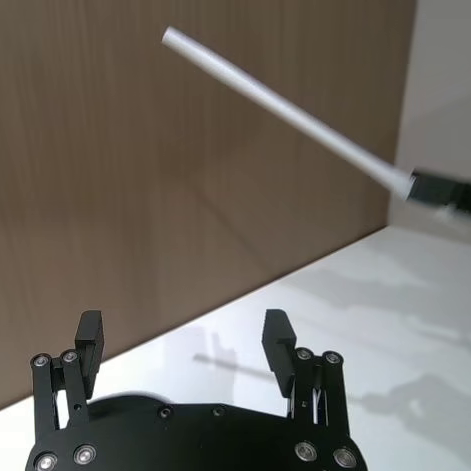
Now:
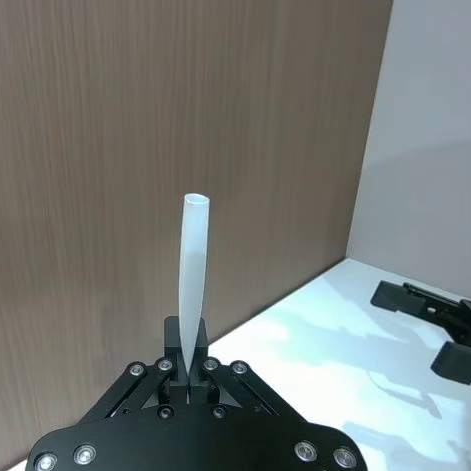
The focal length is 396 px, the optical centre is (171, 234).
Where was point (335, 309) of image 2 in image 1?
[370, 271]
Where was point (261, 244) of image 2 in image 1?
[284, 198]
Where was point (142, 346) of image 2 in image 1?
[155, 296]
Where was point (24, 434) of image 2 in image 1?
hidden
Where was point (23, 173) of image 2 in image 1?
[26, 98]
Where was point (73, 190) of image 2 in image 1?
[76, 120]
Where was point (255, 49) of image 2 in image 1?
out of view
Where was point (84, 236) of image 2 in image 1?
[89, 168]
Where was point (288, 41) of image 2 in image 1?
out of view
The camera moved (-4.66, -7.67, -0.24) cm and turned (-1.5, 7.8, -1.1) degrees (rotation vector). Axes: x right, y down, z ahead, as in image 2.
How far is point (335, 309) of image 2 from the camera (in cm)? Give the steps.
In image 1: (370, 271)
Lens distortion: small
Without the rotation = (370, 271) rotated by (1.5, -7.8, 1.1) degrees = (306, 262)
Shift in y = 262 − 309 = -47 px
Pixels from centre = 262 − 234 = 28 px
Depth = (focal length × move down − pixels from centre × move ahead) / shift = (396 × (-7.67) − 28 × (-0.24)) / (-47) = (-3037.32 − (-6.72)) / (-47) = -3030.6 / (-47) = 64.5 cm
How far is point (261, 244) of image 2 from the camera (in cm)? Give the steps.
In image 1: (284, 198)
Lens distortion: small
Without the rotation = (284, 198) rotated by (1.5, -7.8, 1.1) degrees = (229, 190)
Shift in y = 190 − 244 = -54 px
Pixels from centre = 190 − 234 = -44 px
Depth = (focal length × move down − pixels from centre × move ahead) / shift = (396 × (-7.67) − (-44) × (-0.24)) / (-54) = (-3037.32 − 10.56) / (-54) = -3047.88 / (-54) = 56.4 cm
